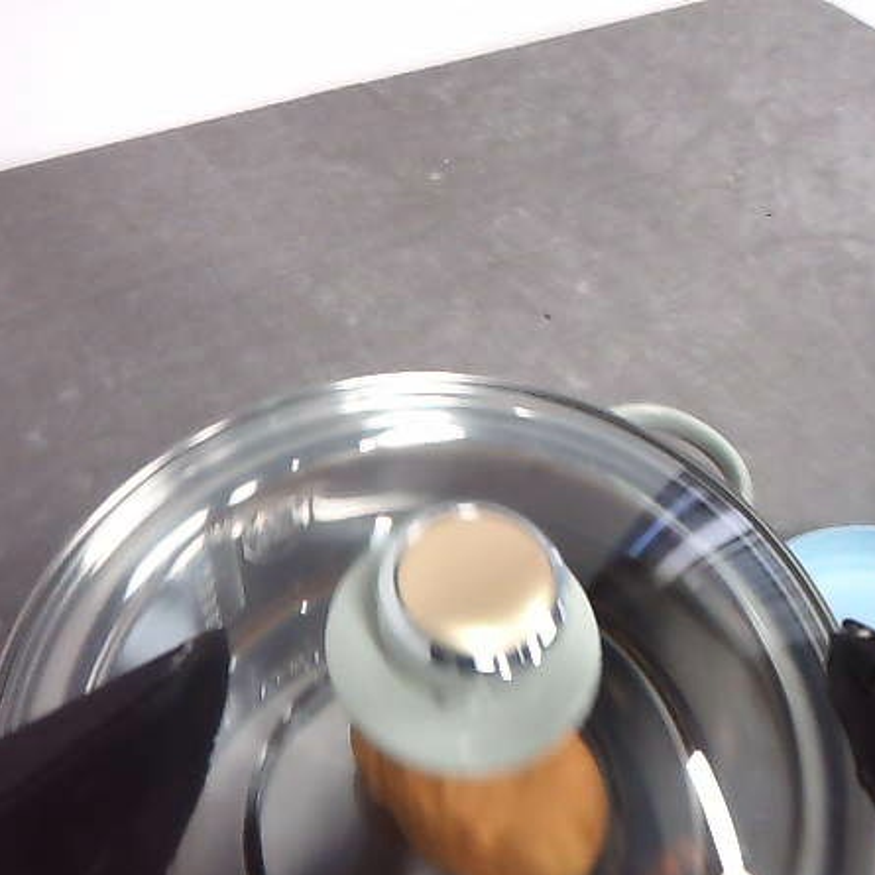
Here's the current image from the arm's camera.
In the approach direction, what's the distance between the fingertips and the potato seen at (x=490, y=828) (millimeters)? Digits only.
102
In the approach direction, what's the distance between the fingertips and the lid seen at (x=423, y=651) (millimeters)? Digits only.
67
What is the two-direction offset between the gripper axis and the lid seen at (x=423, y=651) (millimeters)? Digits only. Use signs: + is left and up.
26, -41
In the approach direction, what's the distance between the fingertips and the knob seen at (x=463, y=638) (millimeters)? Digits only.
67
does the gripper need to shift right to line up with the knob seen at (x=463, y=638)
no
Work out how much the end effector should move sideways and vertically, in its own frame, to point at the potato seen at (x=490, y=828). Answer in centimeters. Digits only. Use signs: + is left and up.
1.3, -12.5
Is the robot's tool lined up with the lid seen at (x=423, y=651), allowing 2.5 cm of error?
no
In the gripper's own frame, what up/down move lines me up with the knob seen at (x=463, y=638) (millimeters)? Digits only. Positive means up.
-37
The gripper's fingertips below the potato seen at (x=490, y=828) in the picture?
no
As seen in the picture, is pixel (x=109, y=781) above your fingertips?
no
